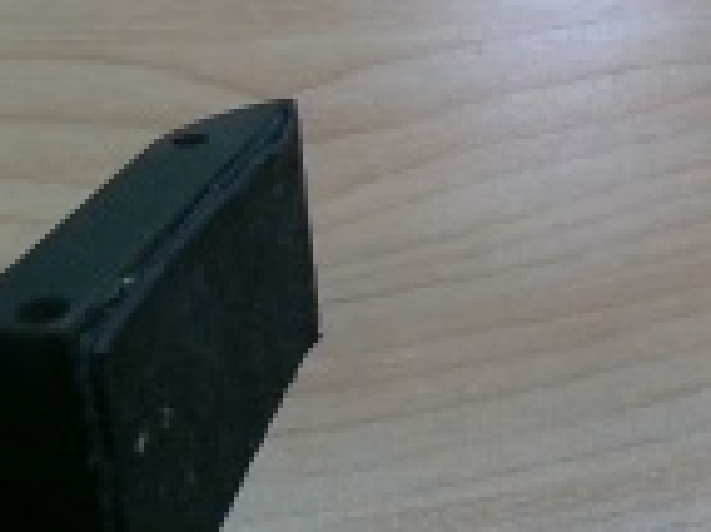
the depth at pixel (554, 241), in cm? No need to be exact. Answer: 16 cm.
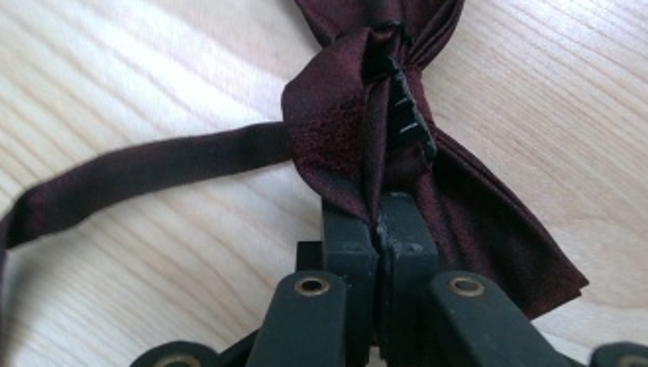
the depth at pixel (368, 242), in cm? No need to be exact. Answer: 8 cm.
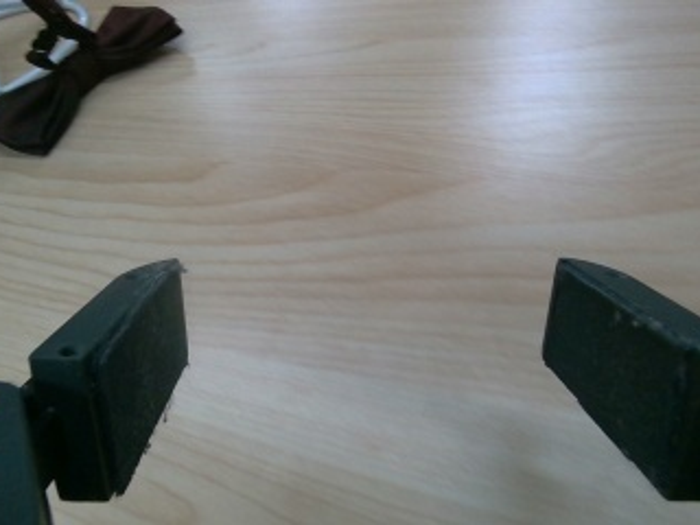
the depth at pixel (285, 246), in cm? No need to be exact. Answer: 18 cm.
